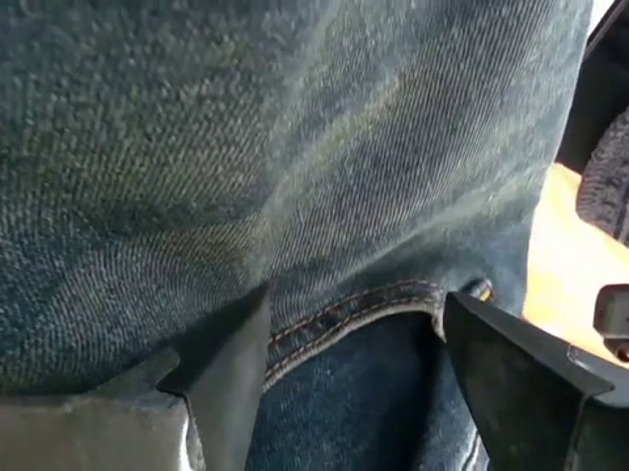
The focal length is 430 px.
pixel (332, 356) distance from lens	11 cm
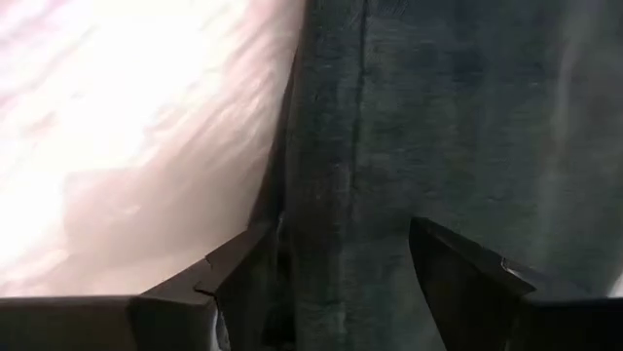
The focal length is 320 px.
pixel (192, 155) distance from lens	13 cm
